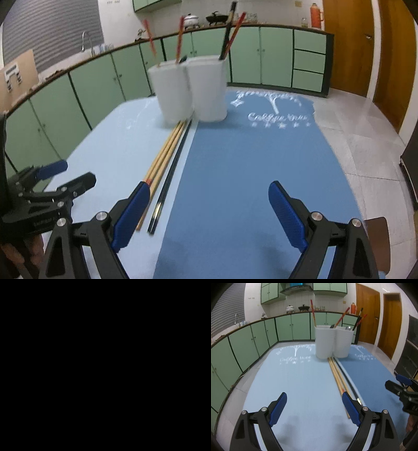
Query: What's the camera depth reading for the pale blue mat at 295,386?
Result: Around 210 millimeters
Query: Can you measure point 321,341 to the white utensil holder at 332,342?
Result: Around 46 millimeters
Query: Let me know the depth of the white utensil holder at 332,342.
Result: Around 278 millimeters
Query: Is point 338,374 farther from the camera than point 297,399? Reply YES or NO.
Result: YES
